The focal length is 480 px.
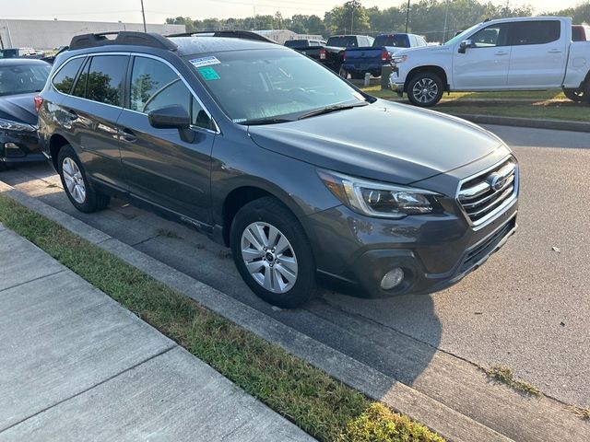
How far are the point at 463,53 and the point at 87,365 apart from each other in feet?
35.3

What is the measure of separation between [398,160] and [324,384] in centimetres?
135

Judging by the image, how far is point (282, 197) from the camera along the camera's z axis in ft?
9.85

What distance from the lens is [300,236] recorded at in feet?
9.80

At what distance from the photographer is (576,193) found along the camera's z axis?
17.7 ft

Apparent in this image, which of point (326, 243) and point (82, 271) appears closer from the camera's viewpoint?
point (326, 243)

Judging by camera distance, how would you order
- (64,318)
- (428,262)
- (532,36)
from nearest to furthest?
(428,262) → (64,318) → (532,36)

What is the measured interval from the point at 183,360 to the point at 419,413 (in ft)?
4.41

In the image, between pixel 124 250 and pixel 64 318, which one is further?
pixel 124 250

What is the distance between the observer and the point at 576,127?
880cm

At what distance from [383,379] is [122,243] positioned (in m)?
2.80

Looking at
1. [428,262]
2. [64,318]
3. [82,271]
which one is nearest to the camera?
[428,262]

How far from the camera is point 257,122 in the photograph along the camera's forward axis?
344 cm

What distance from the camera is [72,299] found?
349 centimetres

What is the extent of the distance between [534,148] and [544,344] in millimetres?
5547

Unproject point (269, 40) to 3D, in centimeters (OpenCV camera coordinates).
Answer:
(-25, -181, 480)

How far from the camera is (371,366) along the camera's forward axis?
9.34 feet

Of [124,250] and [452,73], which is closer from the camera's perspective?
[124,250]

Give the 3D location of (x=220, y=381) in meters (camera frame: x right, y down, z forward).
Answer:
(-0.40, 0.88, 2.61)

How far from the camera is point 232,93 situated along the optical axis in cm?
362

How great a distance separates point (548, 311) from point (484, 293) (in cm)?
43

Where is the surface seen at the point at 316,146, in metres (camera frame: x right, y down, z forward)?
(0.14, -0.46, 2.99)

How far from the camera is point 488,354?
2902 mm
